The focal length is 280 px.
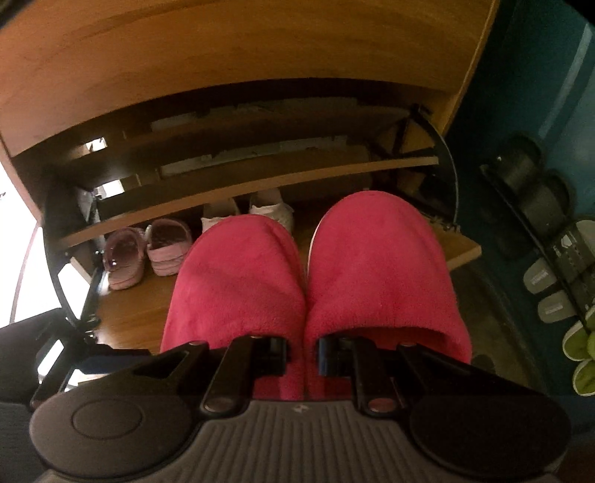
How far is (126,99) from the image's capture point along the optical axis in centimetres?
18.1

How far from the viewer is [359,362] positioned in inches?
3.06

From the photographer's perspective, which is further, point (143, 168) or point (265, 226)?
point (143, 168)

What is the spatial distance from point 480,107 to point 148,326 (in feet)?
2.631

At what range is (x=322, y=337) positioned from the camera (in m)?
0.108

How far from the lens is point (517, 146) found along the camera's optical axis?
431 mm

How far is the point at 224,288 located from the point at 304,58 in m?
0.231

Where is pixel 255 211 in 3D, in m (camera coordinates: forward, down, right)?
(0.357, -0.060, -0.057)

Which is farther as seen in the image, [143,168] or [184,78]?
[143,168]

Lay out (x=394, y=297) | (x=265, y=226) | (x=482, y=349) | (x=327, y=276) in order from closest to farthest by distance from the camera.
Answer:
(x=394, y=297) < (x=327, y=276) < (x=265, y=226) < (x=482, y=349)

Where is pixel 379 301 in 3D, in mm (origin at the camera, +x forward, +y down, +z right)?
(113, 19, 34)

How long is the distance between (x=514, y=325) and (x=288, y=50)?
762 millimetres

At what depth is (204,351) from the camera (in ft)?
0.272

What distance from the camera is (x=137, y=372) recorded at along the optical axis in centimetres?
6.4

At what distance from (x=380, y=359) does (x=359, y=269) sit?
62mm

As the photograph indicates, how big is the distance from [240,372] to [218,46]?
0.245 meters

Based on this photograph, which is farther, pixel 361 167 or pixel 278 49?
pixel 361 167

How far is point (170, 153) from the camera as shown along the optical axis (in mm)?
374

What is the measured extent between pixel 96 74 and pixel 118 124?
0.935ft

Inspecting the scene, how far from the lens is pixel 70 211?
0.944 feet

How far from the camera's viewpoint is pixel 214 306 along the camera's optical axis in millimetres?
122

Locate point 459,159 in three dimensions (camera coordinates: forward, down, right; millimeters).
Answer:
(627, -265, 431)

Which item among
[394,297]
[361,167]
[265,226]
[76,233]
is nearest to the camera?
[394,297]
